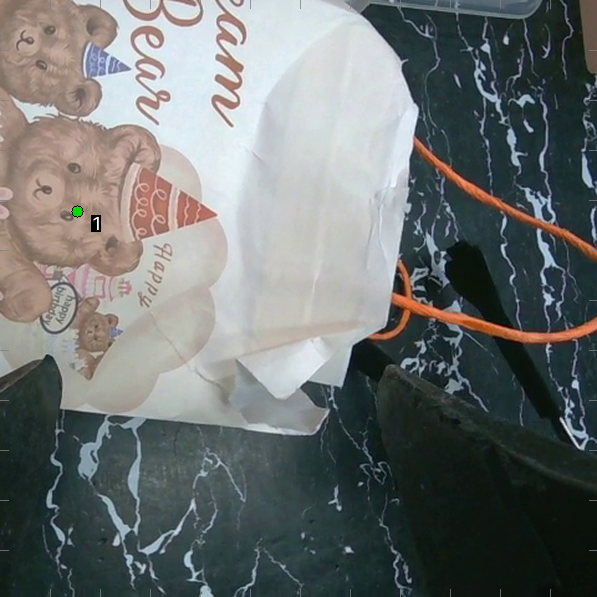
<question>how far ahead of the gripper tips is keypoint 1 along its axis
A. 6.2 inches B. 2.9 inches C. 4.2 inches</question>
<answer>B</answer>
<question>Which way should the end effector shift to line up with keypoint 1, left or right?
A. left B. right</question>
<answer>A</answer>
